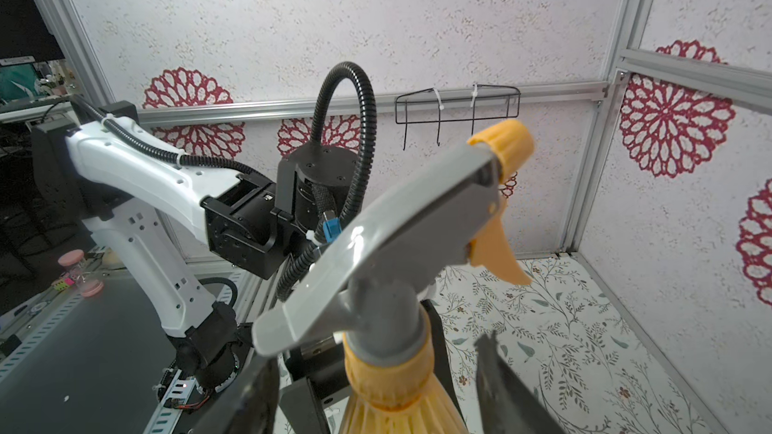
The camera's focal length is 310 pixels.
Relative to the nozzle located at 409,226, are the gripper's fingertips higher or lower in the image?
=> Lower.
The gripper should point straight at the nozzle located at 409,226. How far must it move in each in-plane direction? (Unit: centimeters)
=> Right 0.8 cm / up 4.2 cm.
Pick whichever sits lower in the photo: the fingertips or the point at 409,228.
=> The fingertips.
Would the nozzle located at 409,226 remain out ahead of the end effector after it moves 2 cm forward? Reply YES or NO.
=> NO.
